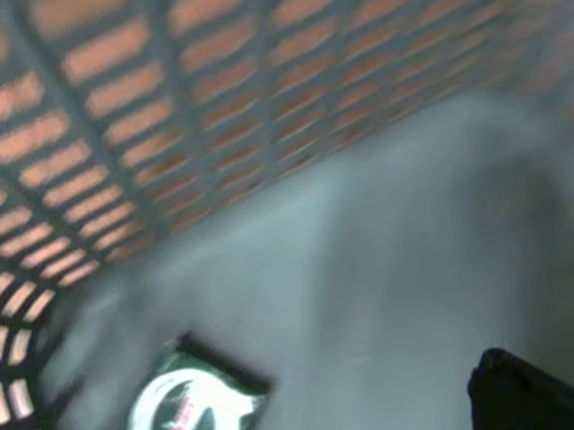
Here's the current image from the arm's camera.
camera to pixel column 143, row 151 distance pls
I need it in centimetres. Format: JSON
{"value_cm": 20.4}
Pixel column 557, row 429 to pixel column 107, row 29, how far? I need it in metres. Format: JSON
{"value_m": 0.132}
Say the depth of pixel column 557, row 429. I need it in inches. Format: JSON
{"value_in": 2.9}
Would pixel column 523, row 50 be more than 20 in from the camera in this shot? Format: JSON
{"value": false}
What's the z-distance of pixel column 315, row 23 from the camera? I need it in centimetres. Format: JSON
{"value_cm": 19.2}
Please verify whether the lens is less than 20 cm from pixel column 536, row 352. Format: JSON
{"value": false}
